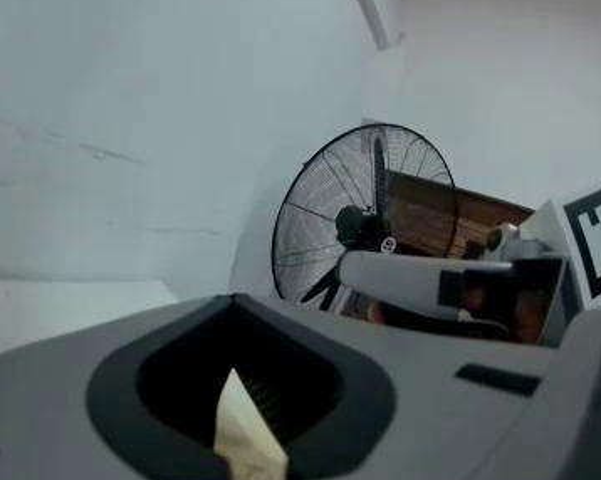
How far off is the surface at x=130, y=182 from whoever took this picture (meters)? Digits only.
0.442
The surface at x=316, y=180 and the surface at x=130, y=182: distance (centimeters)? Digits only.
53.9
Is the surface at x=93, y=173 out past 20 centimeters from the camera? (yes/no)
yes
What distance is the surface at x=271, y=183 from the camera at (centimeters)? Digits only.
87.7
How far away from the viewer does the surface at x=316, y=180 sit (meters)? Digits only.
0.785
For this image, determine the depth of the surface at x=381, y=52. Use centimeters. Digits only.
133.6
